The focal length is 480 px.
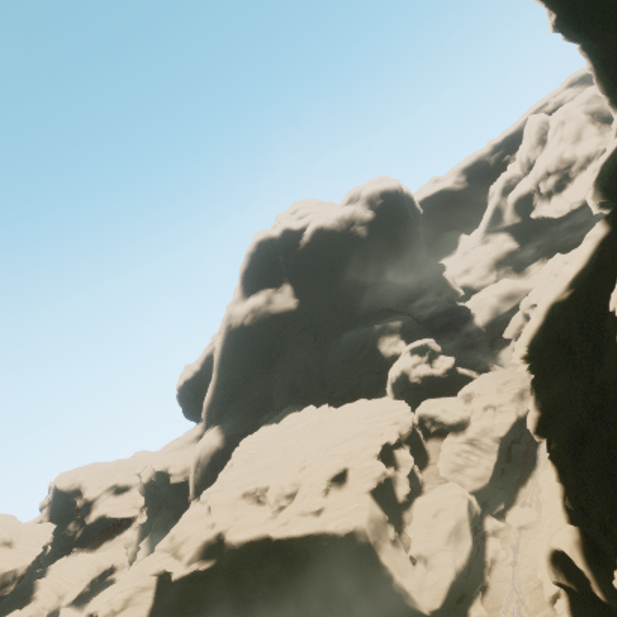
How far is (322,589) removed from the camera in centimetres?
3655

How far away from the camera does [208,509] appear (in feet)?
154

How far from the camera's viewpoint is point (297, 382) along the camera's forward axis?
7134cm

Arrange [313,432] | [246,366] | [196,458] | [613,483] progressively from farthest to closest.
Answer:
[246,366]
[196,458]
[313,432]
[613,483]

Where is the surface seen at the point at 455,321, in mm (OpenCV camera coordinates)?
(22365, 2273, 71419)

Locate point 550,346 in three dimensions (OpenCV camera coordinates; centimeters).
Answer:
(1265, 209, 2415)

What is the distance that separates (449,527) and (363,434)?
12.9 metres

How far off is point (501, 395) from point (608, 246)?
1234 inches

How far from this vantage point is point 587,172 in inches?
2751

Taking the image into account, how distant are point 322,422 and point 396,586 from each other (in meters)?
24.7

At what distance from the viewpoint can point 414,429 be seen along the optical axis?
49.7 meters

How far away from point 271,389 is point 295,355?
23.9 feet

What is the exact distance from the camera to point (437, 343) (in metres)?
62.7

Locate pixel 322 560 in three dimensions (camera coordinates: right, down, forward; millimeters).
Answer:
(1226, 20599, 37054)

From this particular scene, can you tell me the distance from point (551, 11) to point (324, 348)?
59.7 metres

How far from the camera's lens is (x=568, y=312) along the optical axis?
2267 cm

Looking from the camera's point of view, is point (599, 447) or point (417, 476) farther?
point (417, 476)

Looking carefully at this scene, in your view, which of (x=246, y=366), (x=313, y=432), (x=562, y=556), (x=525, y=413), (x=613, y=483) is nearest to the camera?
(x=613, y=483)

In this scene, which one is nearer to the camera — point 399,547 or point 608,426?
point 608,426

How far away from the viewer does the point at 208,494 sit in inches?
1921

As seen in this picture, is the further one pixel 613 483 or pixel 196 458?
pixel 196 458

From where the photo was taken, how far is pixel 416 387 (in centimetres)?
5725

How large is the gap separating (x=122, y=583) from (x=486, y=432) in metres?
40.1
